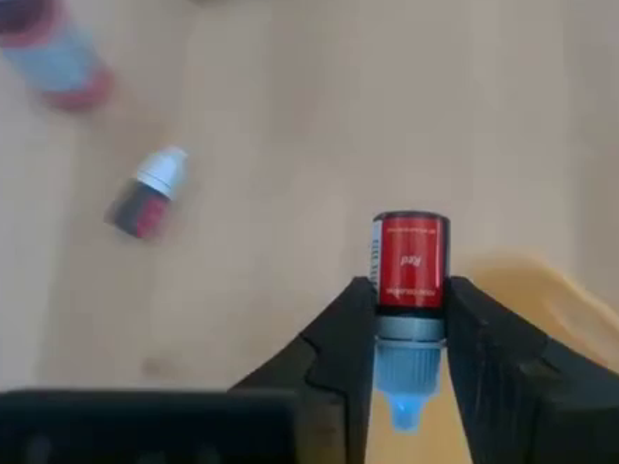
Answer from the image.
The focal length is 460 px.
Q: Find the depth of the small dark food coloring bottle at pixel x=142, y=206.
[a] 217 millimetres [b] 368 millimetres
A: a
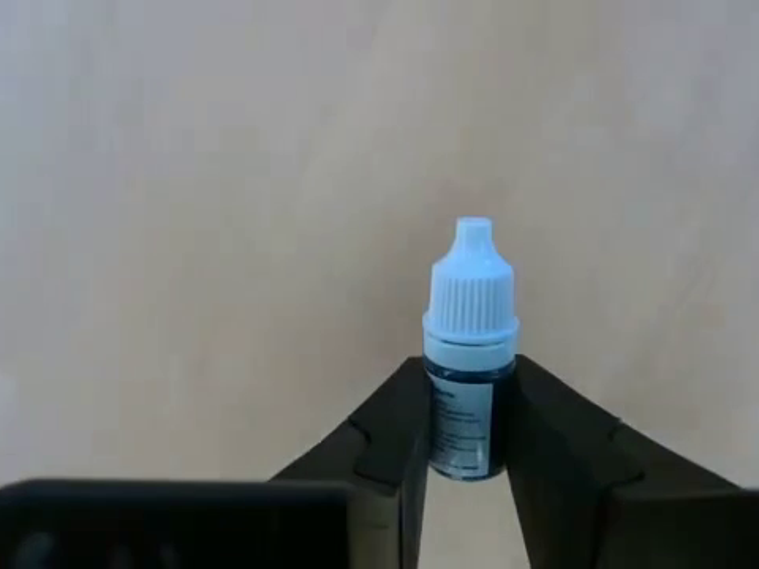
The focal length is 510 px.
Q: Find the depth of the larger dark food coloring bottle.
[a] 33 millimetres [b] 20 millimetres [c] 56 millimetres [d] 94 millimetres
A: d
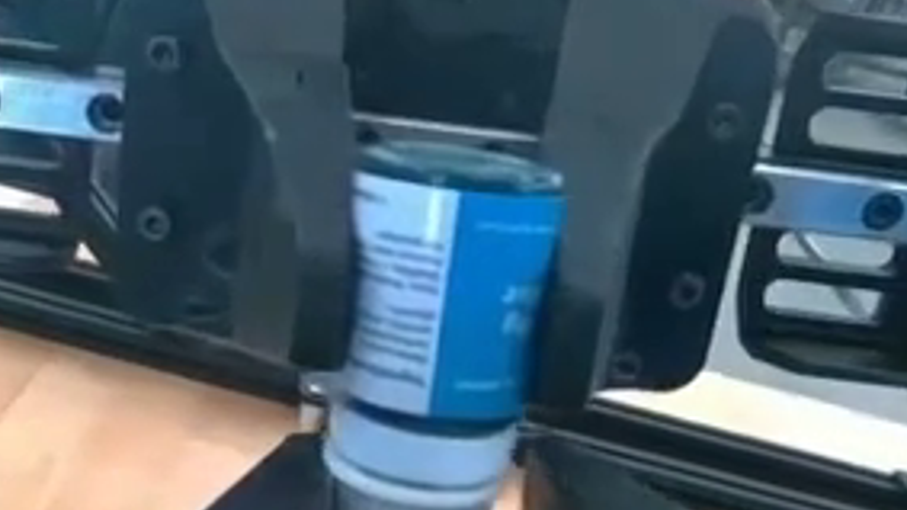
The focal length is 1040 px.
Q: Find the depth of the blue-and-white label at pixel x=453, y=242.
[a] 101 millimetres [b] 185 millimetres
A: a
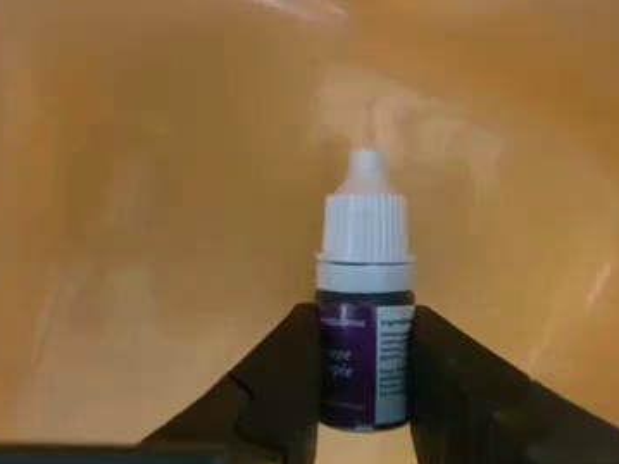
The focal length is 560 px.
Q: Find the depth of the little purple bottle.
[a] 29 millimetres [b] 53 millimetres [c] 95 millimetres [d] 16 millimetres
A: c
